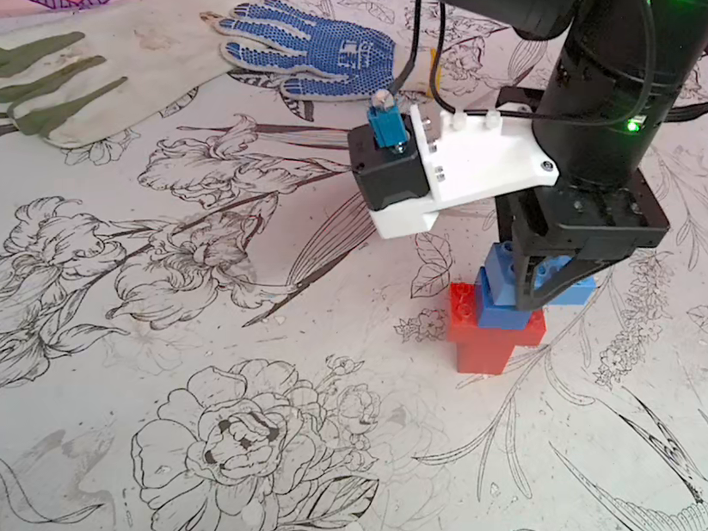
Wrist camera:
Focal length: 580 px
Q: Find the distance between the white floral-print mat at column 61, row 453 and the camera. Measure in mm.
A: 371
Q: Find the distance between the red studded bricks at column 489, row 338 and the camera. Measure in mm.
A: 374
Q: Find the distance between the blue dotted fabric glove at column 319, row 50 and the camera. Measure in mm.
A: 613
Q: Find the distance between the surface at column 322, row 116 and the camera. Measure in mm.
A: 557
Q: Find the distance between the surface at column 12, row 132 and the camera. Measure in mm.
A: 514
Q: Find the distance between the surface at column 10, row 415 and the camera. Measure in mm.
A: 384
